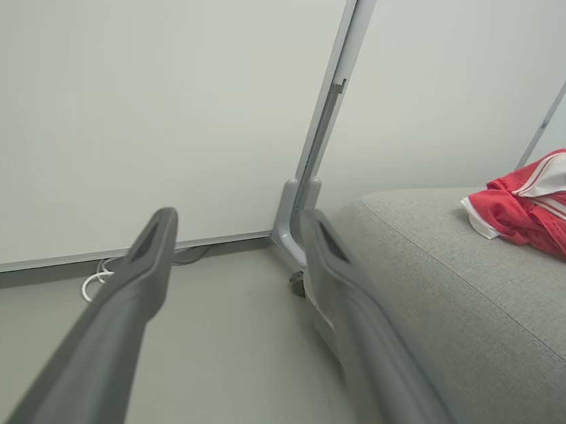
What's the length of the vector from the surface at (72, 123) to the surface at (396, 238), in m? About 0.560 meters.
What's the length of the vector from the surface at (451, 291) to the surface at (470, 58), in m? About 0.775 meters.
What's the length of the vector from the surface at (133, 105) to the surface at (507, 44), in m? About 1.047 meters.
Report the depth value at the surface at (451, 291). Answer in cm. It's roughly 44.4 centimeters from the lens.
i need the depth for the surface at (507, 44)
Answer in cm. Approximately 97.1 centimeters.
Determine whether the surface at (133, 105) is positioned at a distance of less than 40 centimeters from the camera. no
